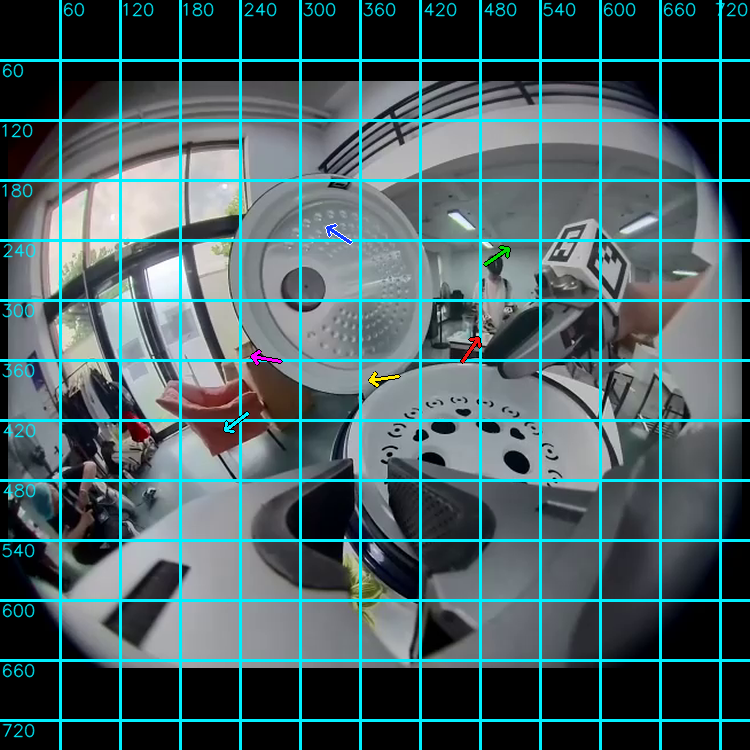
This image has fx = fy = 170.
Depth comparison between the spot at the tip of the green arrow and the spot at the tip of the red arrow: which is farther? The spot at the tip of the green arrow.
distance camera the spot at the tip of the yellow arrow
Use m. 0.21 meters.
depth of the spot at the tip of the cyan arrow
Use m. 1.16 meters.
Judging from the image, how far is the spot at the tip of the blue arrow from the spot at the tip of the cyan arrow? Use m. 1.68 meters.
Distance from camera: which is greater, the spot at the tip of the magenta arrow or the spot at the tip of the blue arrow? The spot at the tip of the magenta arrow.
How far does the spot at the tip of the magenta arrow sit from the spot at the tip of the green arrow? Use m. 5.73 meters.
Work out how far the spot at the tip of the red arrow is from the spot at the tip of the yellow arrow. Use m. 2.04 meters.
